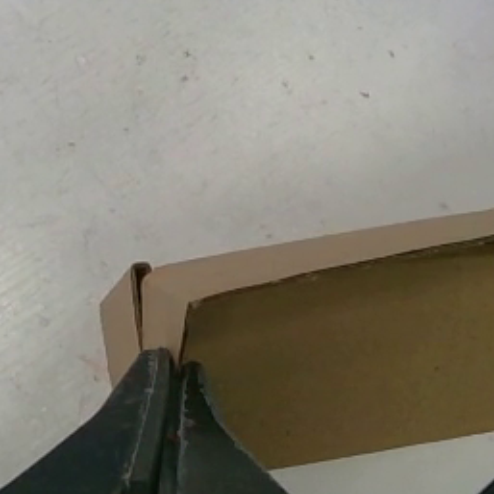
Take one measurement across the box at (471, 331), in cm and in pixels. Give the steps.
Actual span ~ 5.4 cm
Opposite edges: (453, 216), (487, 429)
Span in pixels = sqrt((487 - 453)**2 + (429 - 216)**2) = 216 px
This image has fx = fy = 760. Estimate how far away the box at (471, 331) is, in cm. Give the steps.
Depth = focal length * actual span / span in pixels = 760 * 5.4 / 216 = 19.0 cm
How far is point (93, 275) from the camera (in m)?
0.264
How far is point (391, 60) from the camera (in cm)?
29.6
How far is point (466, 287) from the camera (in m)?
0.189
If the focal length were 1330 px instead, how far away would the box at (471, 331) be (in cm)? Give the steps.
Depth = focal length * actual span / span in pixels = 1330 * 5.4 / 216 = 33.3 cm
